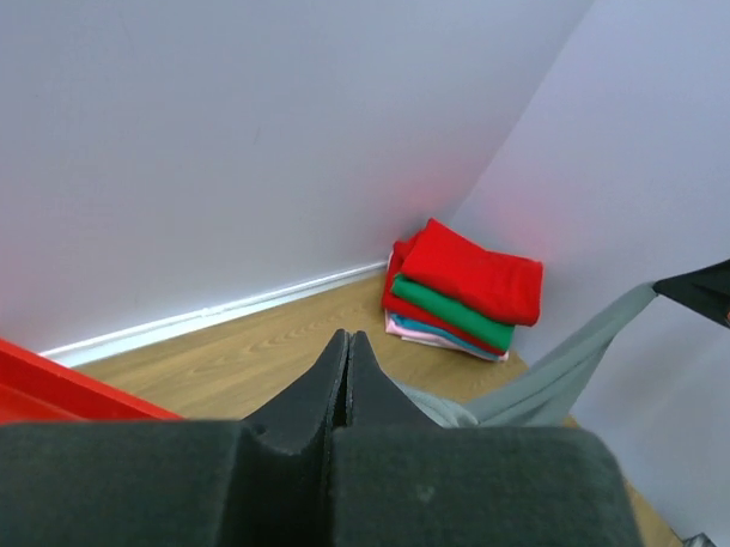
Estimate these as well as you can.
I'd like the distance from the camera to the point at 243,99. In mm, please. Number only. 528
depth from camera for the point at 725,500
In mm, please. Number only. 765
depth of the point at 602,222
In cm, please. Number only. 82.3
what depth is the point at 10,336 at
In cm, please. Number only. 58.5
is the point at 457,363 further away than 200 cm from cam Nope
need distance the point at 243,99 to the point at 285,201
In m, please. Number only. 0.186
